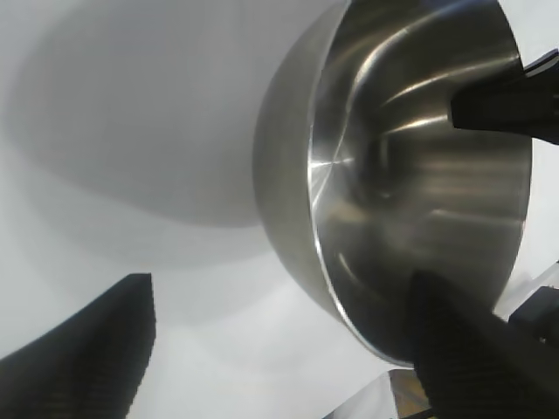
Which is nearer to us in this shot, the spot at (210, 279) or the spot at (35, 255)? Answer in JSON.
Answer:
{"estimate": "spot at (35, 255)"}
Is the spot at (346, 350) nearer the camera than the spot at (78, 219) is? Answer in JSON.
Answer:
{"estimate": false}
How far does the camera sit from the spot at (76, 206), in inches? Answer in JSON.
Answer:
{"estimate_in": 9.9}
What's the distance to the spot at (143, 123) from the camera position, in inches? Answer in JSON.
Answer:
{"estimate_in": 10.1}
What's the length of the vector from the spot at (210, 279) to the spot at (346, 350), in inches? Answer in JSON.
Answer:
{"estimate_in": 6.0}
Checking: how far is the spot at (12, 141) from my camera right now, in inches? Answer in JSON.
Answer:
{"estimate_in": 8.9}
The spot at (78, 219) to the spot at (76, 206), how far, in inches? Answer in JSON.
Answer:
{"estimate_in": 0.3}
